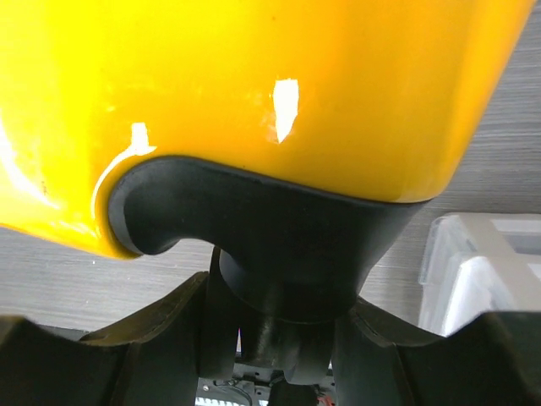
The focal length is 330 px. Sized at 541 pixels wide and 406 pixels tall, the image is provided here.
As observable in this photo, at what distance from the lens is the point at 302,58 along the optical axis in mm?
59

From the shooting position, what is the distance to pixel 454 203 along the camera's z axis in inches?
11.93

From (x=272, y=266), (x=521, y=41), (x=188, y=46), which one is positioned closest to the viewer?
(x=188, y=46)

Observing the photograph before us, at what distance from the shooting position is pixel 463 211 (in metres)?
0.30

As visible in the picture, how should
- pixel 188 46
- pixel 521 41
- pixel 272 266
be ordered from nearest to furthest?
pixel 188 46, pixel 272 266, pixel 521 41

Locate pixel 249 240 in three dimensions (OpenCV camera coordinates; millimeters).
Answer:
(-5, 9, 81)

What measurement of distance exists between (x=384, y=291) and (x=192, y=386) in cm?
32.6

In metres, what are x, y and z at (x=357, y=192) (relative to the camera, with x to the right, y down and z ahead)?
(0.018, -0.002, 0.070)

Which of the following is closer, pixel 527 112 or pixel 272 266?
pixel 272 266

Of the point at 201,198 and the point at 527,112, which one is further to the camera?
the point at 527,112

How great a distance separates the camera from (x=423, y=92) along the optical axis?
0.06m

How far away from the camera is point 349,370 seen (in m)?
0.10

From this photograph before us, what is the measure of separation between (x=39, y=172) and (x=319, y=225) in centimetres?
6.6

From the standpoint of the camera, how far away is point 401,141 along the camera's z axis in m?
0.07

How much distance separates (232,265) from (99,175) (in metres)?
0.04

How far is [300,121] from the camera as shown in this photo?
2.52 inches

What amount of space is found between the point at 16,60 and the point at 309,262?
0.08 m

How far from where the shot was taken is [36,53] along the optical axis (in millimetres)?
64

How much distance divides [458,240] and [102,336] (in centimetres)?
26.7

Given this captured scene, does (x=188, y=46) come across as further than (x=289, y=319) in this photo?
No

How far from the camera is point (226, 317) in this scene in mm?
108

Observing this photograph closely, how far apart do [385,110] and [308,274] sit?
0.04 metres

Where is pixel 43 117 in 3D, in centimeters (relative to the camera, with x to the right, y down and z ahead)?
(-4.9, -1.8, 7.0)
